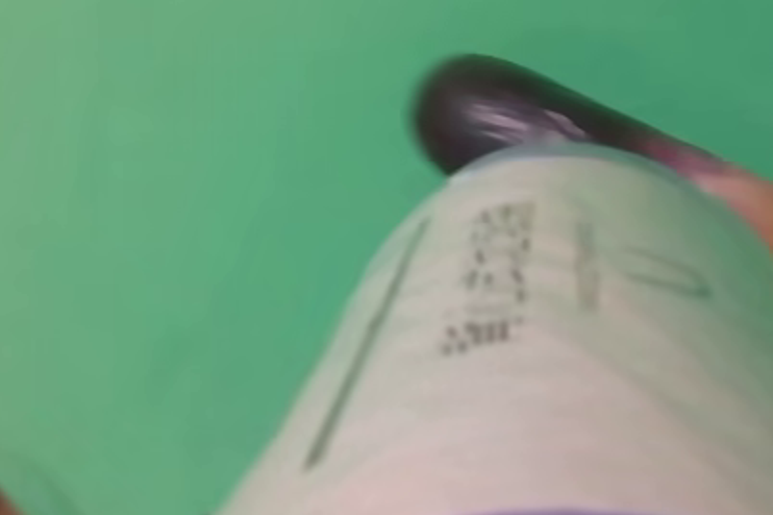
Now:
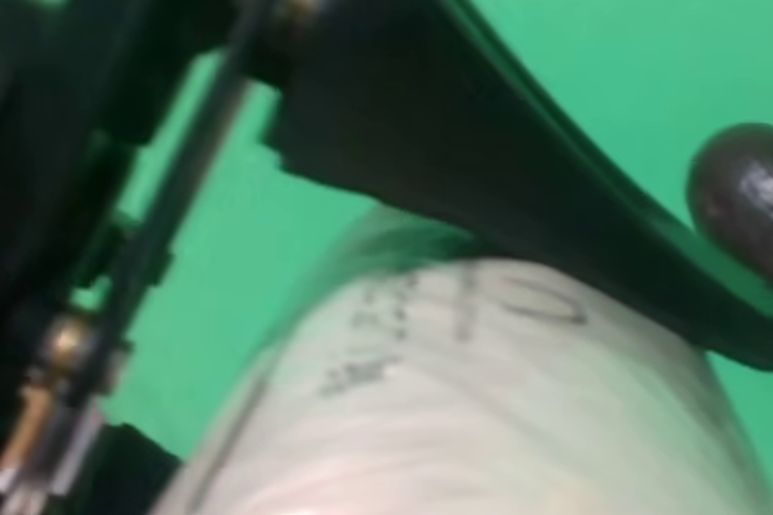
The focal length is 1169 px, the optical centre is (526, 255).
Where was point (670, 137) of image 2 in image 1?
[406, 91]
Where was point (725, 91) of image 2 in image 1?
[442, 34]
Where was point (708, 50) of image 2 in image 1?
[418, 1]
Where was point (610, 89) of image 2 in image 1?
[344, 62]
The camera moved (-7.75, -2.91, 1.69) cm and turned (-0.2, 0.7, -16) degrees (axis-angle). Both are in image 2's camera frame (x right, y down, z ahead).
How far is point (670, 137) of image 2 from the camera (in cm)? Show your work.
Match in image 1: (406, 91)
Lens distortion: small
Corrected for the turn = (406, 91) rotated by (0.2, -0.7, 16) degrees = (442, 58)
Shift in x = 442 − 670 = -228 px
Pixels from centre = 442 − 526 = -84 px
Depth = (focal length × move right − pixels from centre × move ahead) ÷ shift = (1169 × (-7.75) − (-84) × 1.69) ÷ (-228) = (-9059.75 − (-141.96)) ÷ (-228) = -8917.79 ÷ (-228) = 39.1 cm
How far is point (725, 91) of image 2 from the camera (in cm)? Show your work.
Match in image 1: (442, 34)
Lens distortion: small
Corrected for the turn = (442, 34) rotated by (0.2, -0.7, 16) degrees = (493, 13)
Shift in x = 493 − 725 = -232 px
Pixels from centre = 493 − 526 = -33 px
Depth = (focal length × move right − pixels from centre × move ahead) ÷ shift = (1169 × (-7.75) − (-33) × 1.69) ÷ (-232) = (-9059.75 − (-55.77)) ÷ (-232) = -9003.98 ÷ (-232) = 38.8 cm
